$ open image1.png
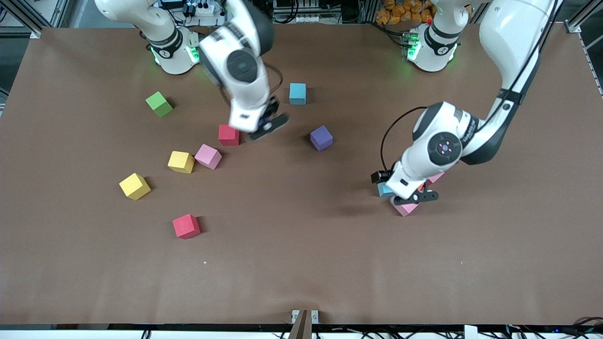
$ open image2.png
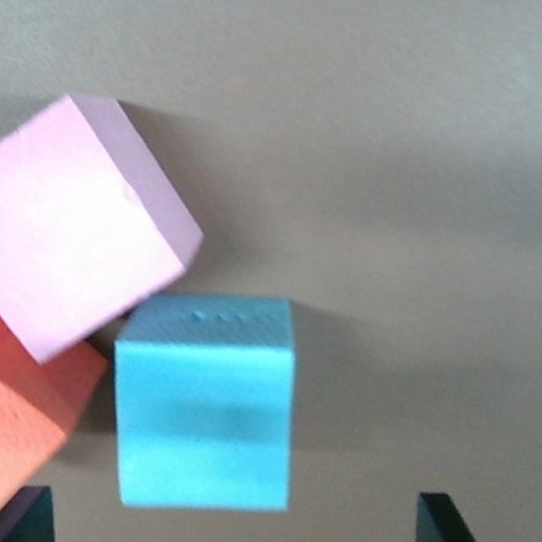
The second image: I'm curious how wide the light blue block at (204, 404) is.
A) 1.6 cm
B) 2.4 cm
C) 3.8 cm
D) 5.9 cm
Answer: D) 5.9 cm
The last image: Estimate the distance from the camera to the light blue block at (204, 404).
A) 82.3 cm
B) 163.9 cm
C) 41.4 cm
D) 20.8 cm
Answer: D) 20.8 cm
